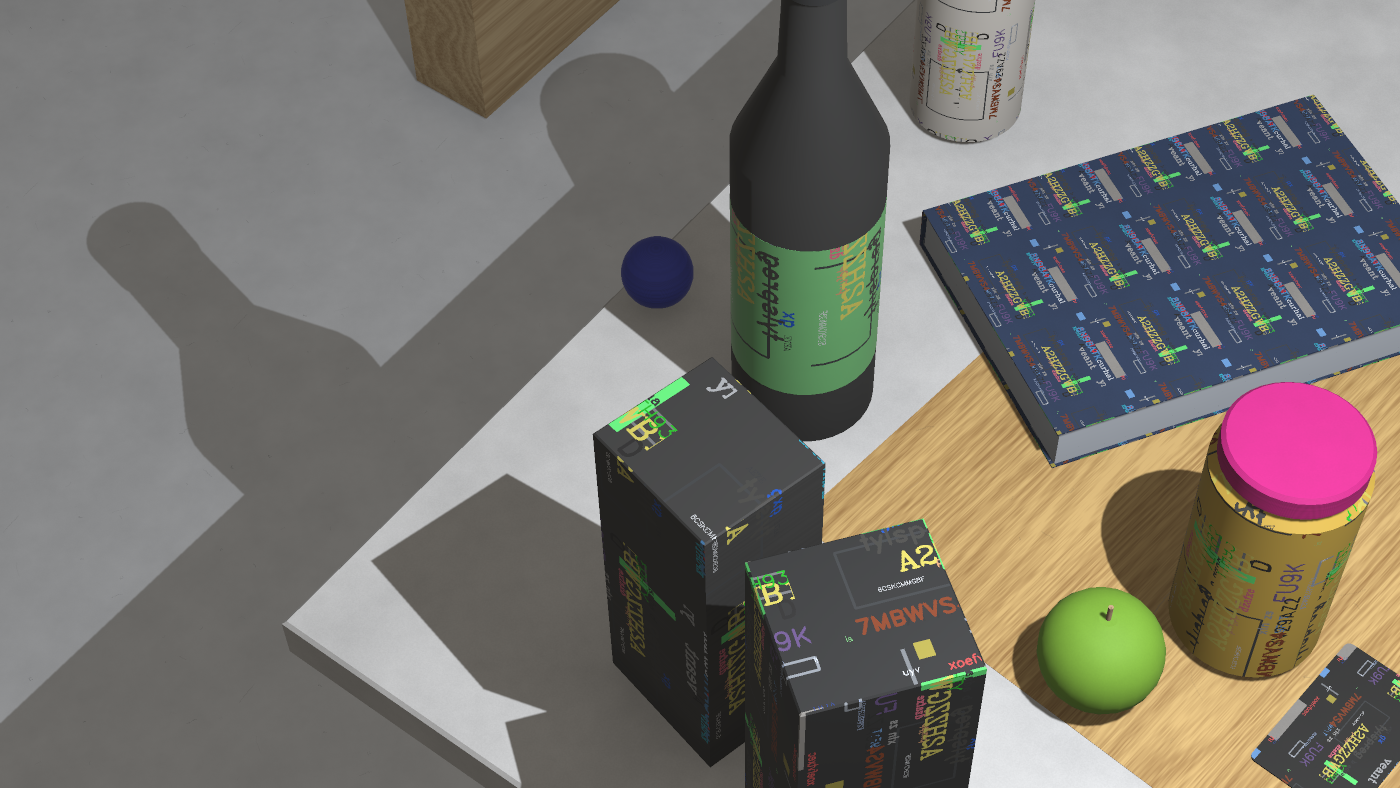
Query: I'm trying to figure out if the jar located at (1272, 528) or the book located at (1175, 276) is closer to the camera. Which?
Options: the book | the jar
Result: the jar
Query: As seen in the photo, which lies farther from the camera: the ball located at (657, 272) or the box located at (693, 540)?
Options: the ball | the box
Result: the ball
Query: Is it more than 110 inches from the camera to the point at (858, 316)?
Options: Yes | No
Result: No
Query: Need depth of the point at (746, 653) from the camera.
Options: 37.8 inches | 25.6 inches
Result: 37.8 inches
